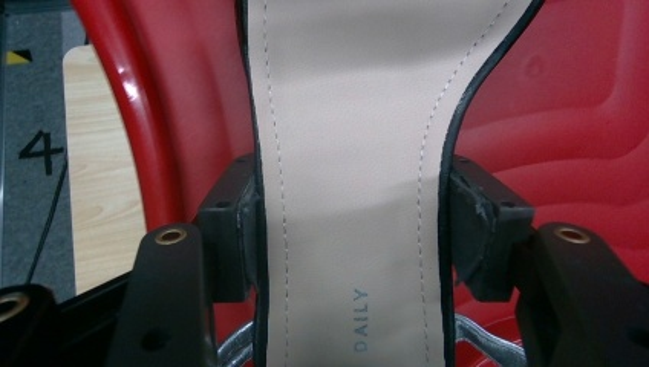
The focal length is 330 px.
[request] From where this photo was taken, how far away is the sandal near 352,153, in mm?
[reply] 81 millimetres
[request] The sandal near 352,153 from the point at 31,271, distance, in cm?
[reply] 134.0 centimetres
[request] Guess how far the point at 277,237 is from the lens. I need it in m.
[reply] 0.086 metres
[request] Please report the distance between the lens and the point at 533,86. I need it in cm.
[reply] 11.4 centimetres
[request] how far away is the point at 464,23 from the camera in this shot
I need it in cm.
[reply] 7.6 centimetres
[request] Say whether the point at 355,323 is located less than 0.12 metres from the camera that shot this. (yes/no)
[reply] yes
